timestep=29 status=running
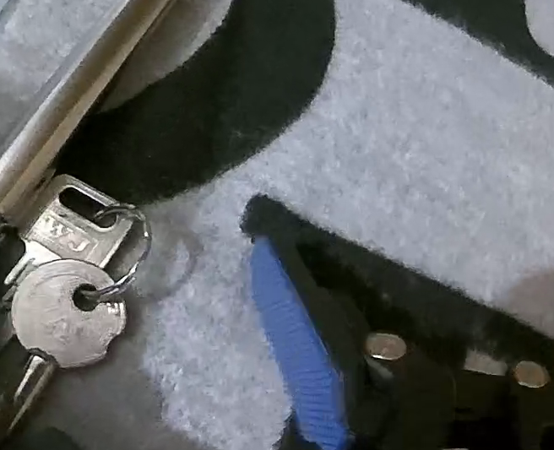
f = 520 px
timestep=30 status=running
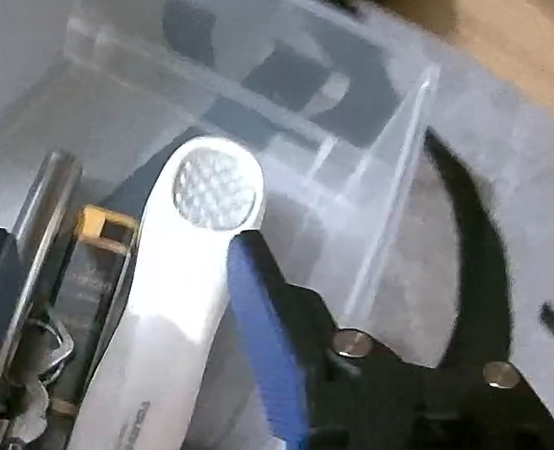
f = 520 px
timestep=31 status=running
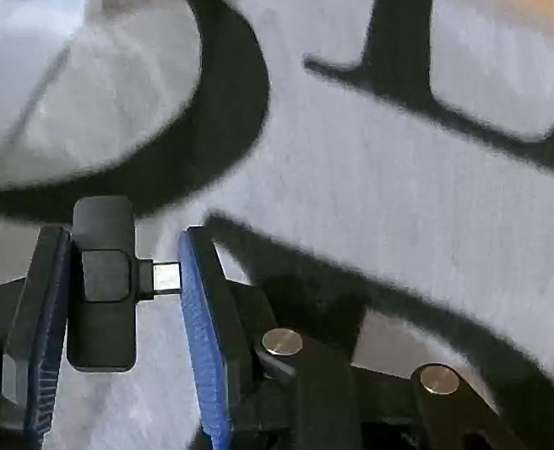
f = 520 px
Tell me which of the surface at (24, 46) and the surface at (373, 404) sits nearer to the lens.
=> The surface at (373, 404).
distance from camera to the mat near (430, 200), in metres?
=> About 0.230 m.
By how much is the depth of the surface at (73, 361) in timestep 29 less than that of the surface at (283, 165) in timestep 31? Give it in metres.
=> 0.120 m.
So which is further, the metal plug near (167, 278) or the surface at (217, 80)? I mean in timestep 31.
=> The surface at (217, 80).
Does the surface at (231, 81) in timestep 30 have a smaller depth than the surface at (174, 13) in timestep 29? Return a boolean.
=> False
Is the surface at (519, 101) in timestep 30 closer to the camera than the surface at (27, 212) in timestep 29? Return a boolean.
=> False
